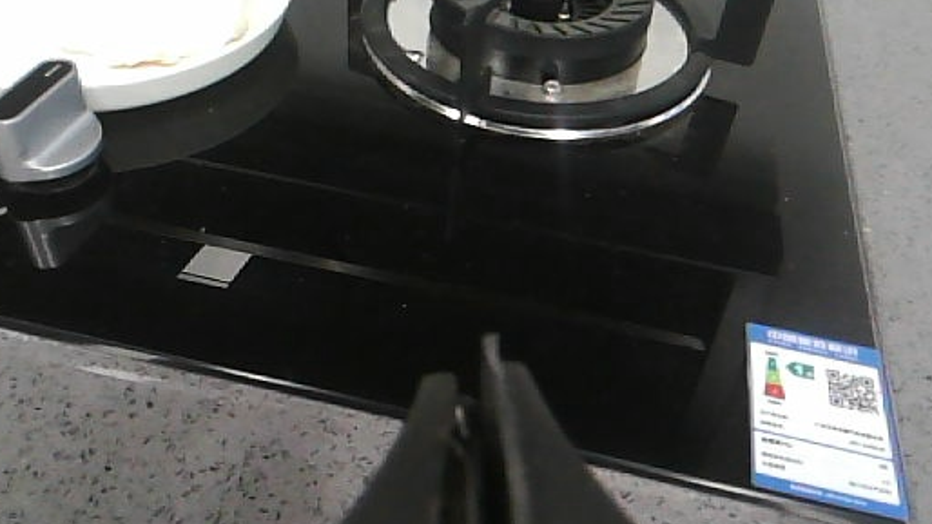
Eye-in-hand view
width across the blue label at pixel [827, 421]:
48 mm.
